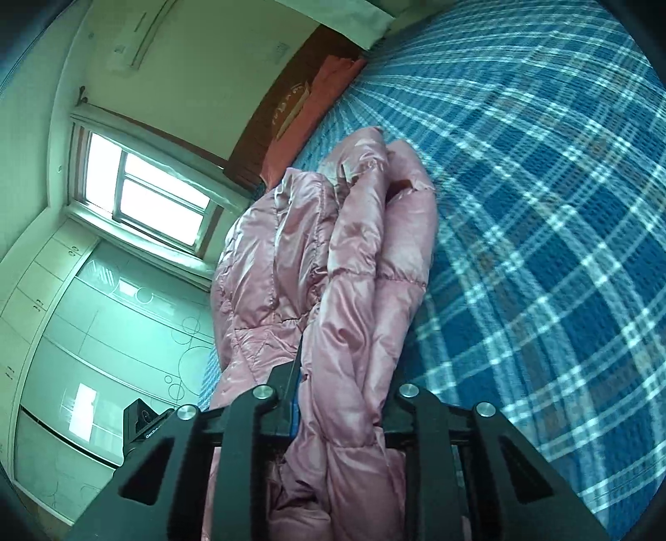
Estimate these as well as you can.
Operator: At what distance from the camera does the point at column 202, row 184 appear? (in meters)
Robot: 1.603 meters
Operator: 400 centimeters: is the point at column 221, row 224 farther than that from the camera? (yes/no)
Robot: no
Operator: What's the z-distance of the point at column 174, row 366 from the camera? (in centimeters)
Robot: 181.2 centimeters
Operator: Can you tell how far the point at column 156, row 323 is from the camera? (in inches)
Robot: 75.0 inches
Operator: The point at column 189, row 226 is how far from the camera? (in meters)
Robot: 2.118 meters
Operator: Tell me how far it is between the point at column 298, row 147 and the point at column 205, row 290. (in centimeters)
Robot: 183.3 centimeters
